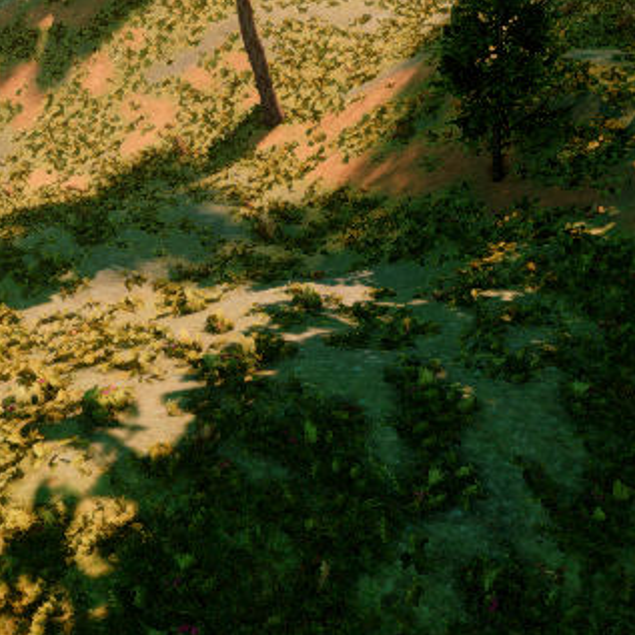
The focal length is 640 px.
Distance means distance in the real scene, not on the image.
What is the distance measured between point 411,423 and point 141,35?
28103 millimetres

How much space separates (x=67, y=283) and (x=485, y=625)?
1289 centimetres

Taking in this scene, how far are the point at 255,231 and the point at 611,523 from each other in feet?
48.1

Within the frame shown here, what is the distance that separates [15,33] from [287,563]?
34.1m

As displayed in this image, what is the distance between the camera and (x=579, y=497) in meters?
8.77

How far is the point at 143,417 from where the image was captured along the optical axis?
8.54m

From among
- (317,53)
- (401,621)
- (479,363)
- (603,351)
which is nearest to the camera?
(401,621)

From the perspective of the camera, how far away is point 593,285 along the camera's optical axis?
1370 cm

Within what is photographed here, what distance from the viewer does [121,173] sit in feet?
84.9

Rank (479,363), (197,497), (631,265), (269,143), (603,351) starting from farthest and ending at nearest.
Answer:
(269,143), (631,265), (603,351), (479,363), (197,497)

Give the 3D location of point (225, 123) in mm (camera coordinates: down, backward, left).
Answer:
(-8273, -27744, 4062)

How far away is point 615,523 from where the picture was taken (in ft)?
27.2

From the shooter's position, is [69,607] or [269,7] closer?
[69,607]

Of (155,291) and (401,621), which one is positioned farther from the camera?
(155,291)

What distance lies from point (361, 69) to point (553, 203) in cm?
1395

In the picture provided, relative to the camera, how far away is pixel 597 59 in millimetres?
20152

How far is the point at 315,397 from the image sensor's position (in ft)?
29.5

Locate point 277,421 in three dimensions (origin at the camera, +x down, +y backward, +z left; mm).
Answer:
(1408, -8471, 559)

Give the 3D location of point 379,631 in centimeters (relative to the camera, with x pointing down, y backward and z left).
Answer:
(325, -653, -62)

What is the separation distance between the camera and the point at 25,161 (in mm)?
27622

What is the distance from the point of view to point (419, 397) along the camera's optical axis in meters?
9.21

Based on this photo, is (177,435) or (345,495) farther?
(177,435)

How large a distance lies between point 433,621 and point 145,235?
590 inches
